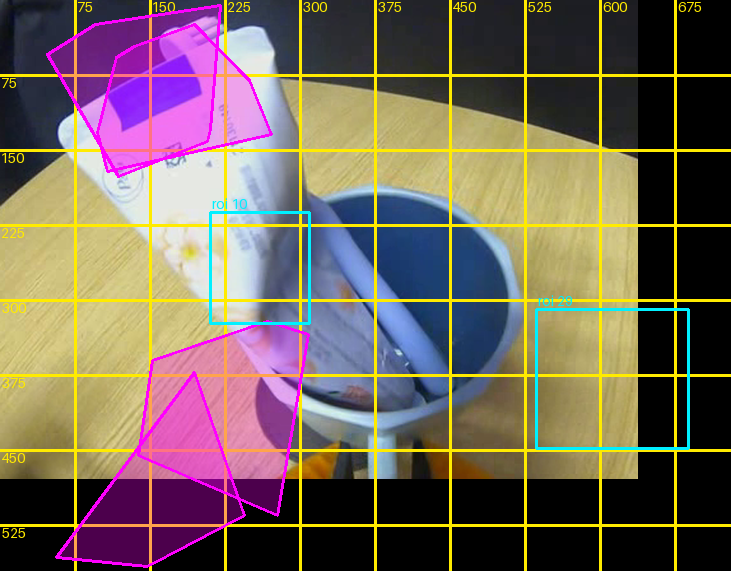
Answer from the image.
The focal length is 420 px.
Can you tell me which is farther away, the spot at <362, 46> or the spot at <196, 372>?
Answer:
the spot at <362, 46>
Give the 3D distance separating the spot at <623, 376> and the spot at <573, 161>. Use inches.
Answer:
8.4 inches
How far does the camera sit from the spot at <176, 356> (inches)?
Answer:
8.9 inches
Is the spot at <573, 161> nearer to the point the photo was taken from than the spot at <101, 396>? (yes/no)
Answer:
no
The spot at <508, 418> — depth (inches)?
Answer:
6.5 inches
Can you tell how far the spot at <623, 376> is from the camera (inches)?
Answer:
6.3 inches
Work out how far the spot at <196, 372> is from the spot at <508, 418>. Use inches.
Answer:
6.7 inches
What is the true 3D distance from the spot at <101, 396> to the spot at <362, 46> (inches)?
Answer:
16.8 inches
